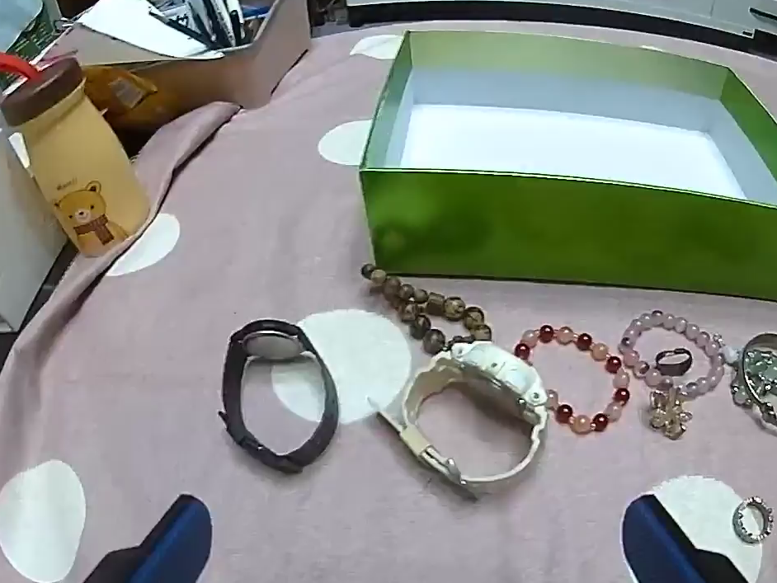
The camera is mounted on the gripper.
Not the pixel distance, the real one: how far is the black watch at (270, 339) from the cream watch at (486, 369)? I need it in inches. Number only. 4.1
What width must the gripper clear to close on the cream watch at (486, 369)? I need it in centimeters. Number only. 6.2
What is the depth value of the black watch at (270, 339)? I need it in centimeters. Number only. 23.8
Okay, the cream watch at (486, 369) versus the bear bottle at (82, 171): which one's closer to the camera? cream watch
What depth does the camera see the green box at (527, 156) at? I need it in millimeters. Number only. 347
